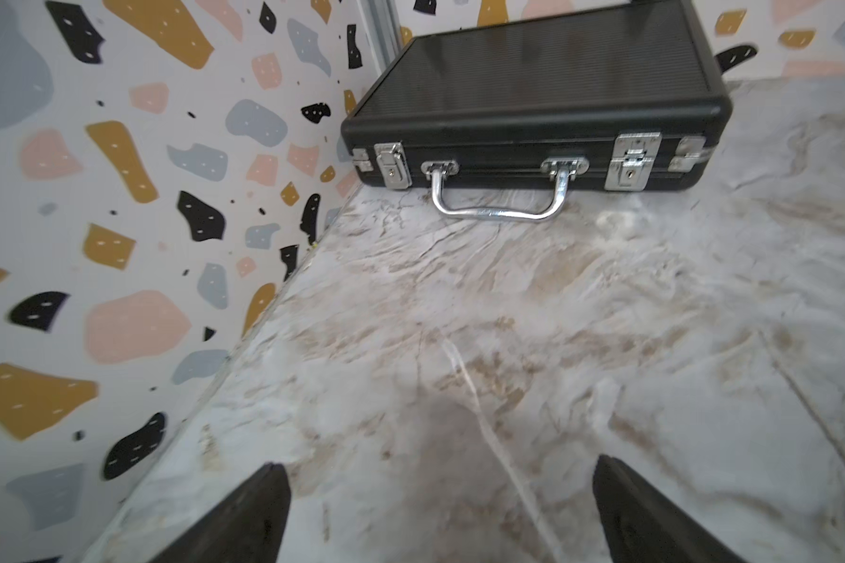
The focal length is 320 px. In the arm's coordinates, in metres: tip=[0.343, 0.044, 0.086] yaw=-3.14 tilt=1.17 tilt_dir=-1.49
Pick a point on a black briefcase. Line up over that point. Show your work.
Black briefcase: at (533, 99)
Spot straight below the gripper: (470, 516)
Gap right in the picture ≈ 0.071 m
Gap up in the picture ≈ 0.244 m
Picture right, in the arm's axes = (cos(yaw), sin(yaw)) = (cos(-3.14), sin(-3.14)) = (-1.000, -0.002)
Picture up, in the arm's axes = (-sin(yaw), cos(yaw)) = (0.002, -1.000)
Move = gap right × picture right + gap up × picture up = 0.071 × (-1.000, -0.002) + 0.244 × (0.002, -1.000) = (-0.071, -0.244) m
Target = tip + move = (0.343, 0.044) + (-0.071, -0.244) = (0.272, -0.200) m
Distance to move = √((-0.071)² + (-0.244)²) = 0.254 m
Already lined up (within 0.02 m)? 0.254 ≥ 0.02, so no
